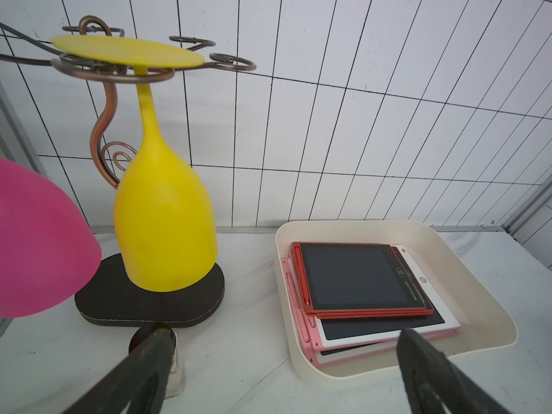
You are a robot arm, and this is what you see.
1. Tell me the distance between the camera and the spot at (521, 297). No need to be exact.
20 inches
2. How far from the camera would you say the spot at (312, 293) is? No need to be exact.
15 inches
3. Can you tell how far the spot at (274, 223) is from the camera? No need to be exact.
22 inches
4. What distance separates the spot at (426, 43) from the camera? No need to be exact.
15 inches
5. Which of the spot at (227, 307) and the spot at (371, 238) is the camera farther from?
the spot at (371, 238)
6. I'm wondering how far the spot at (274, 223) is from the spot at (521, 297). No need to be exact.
22 inches
